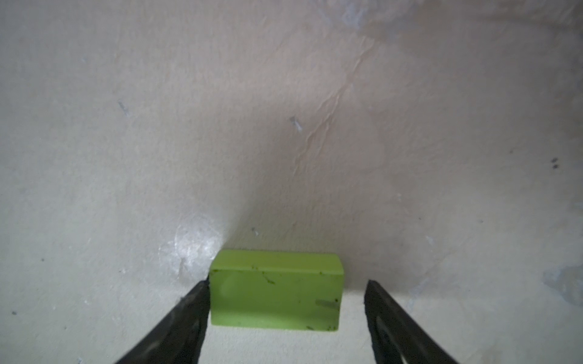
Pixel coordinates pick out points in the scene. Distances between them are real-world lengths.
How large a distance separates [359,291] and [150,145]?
0.125 metres

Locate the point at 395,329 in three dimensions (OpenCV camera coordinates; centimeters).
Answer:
(3.7, 4.8, 7.0)

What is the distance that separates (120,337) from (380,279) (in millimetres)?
148

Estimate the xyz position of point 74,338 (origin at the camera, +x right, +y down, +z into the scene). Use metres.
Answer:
(-0.121, 0.085, 0.116)

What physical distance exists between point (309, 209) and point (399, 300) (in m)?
0.069

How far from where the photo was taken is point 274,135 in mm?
95

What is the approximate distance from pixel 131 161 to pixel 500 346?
21.7 cm

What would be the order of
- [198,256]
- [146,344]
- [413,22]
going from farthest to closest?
1. [198,256]
2. [413,22]
3. [146,344]

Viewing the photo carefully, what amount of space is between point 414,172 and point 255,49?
0.292 feet

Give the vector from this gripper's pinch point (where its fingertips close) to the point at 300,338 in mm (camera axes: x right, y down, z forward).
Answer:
(8, 34, 21)

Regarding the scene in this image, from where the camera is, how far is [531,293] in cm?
10.9

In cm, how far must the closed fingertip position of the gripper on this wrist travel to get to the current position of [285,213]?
3.5

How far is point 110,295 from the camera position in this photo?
111 millimetres

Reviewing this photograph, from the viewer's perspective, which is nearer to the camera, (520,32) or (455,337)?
(520,32)

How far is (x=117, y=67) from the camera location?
0.089 metres

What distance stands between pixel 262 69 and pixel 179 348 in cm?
10.4

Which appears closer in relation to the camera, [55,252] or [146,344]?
[146,344]

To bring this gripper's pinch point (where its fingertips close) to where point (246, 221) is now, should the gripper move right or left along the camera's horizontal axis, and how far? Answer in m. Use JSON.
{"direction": "left", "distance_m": 0.020}

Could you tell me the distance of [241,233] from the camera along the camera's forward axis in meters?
0.104

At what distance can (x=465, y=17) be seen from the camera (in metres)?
0.085

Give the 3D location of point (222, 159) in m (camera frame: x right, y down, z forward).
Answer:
(-0.031, -0.009, 0.097)

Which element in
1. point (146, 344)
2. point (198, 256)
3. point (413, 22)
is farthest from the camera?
point (198, 256)

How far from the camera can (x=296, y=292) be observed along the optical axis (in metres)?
0.092

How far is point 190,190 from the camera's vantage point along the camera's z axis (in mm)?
100

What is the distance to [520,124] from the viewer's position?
93 millimetres

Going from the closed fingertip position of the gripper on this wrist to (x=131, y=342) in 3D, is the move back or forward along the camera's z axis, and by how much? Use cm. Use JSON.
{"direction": "forward", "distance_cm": 2.2}
